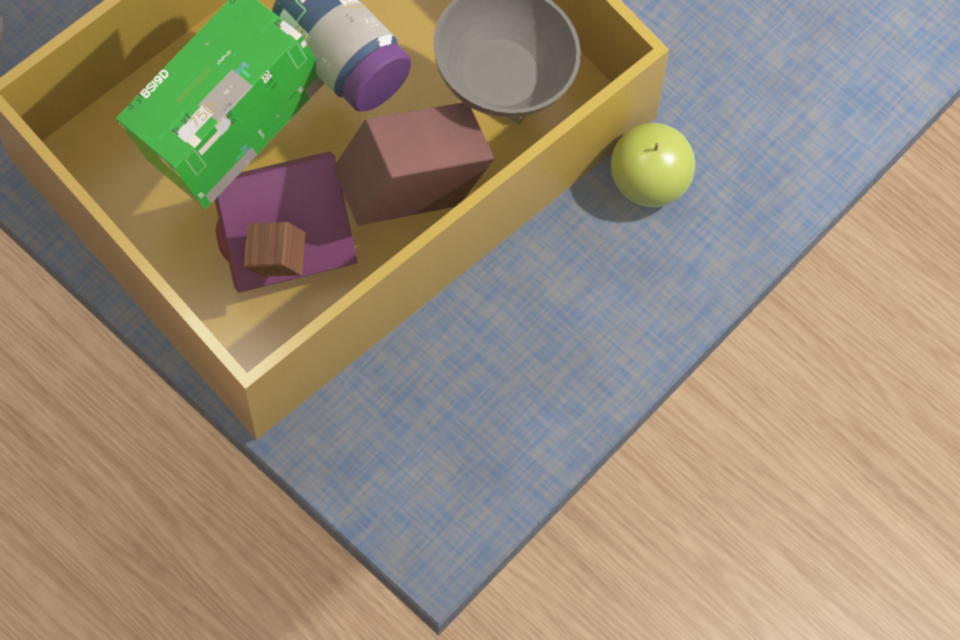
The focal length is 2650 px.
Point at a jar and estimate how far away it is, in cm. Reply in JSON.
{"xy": [349, 49], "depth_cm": 190.7}
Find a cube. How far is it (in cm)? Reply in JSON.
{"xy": [274, 249], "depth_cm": 191.7}
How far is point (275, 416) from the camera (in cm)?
194.6
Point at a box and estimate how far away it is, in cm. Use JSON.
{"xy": [293, 202], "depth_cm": 195.9}
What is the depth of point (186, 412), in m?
2.938
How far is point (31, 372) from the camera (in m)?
2.952
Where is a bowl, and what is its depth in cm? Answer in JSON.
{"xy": [506, 54], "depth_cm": 197.8}
